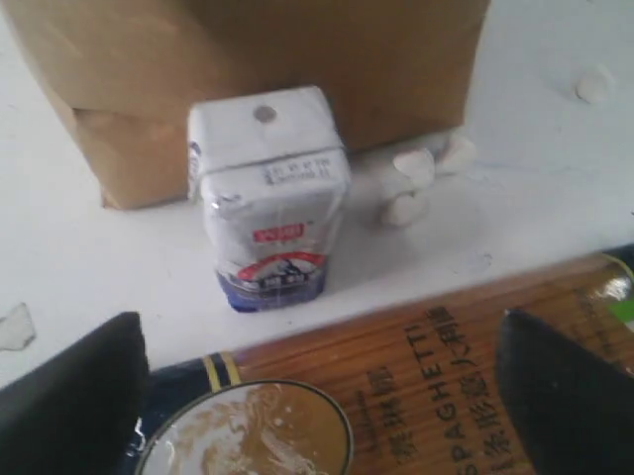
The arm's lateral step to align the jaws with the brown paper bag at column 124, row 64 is six centimetres left.
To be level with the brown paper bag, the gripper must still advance seven centimetres.
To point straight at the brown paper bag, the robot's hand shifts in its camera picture up.
